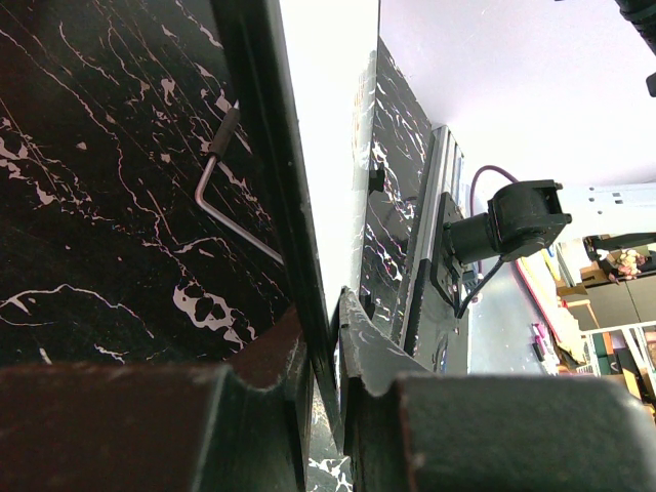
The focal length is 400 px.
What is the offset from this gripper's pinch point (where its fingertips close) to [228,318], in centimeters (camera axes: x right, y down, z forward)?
(-6.2, 2.4, 10.3)

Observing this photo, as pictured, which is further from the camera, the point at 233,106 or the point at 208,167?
the point at 233,106

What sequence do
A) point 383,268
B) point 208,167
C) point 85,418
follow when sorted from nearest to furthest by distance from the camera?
point 85,418
point 208,167
point 383,268

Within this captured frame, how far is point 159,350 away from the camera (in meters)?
0.212

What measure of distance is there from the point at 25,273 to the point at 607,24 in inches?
31.07

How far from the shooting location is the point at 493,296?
690 mm

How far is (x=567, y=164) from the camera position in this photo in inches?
30.99

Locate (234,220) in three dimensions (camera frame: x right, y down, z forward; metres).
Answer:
(-0.066, -0.020, 0.279)

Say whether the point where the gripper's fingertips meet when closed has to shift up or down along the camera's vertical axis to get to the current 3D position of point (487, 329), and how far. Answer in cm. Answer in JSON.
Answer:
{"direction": "down", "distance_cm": 10.4}

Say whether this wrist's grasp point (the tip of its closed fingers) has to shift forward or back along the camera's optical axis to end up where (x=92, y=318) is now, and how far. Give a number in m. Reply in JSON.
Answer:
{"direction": "forward", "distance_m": 0.042}

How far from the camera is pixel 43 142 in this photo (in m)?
0.197

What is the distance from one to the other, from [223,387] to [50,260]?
18.8 centimetres

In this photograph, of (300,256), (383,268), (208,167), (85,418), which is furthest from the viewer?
(383,268)

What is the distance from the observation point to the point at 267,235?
0.984 feet

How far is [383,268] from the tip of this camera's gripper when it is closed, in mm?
282

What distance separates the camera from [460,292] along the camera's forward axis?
1.816ft

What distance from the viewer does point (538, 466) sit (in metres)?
0.030

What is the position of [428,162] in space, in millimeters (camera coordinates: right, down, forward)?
(163, -143, 653)

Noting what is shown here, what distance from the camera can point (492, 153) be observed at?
0.801m

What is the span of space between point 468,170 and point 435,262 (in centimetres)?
37.2

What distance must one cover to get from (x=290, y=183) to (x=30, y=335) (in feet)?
0.555

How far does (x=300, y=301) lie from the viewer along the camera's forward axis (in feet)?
0.285

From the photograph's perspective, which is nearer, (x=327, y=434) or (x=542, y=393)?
(x=542, y=393)

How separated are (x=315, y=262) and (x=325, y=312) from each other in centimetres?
2.0

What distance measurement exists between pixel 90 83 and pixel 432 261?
0.409 metres

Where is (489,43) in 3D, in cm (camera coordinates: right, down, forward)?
(26.6, -34.3, 65.8)
